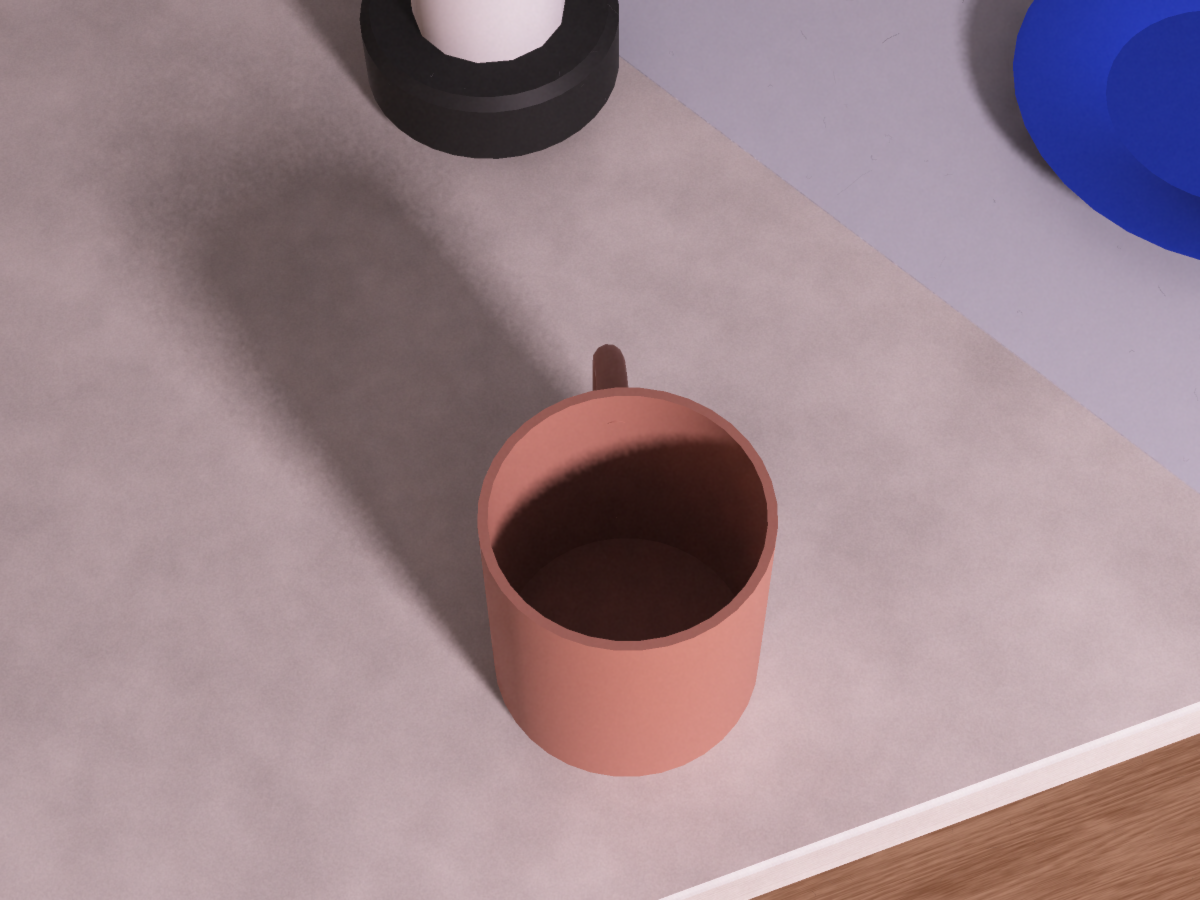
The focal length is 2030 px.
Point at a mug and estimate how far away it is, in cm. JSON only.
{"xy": [626, 563], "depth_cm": 68.5}
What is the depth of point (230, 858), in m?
0.637
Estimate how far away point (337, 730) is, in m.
0.659
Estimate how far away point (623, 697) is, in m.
0.597
